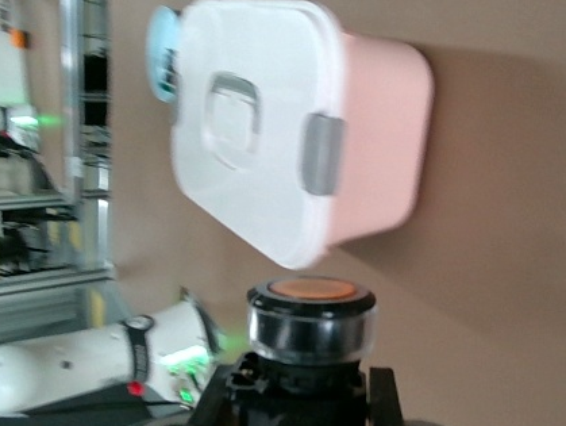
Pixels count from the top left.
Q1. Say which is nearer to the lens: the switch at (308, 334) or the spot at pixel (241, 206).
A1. The switch at (308, 334) is closest.

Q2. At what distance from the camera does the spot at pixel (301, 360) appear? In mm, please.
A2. Roughly 128 mm.

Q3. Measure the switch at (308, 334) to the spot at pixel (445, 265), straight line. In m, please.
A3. The distance is about 0.419 m.

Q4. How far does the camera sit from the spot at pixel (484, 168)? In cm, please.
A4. About 46.3 cm from the camera.

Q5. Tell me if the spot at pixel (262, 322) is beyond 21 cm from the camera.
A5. Nope.

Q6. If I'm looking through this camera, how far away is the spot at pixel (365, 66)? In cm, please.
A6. Maybe 42.8 cm.

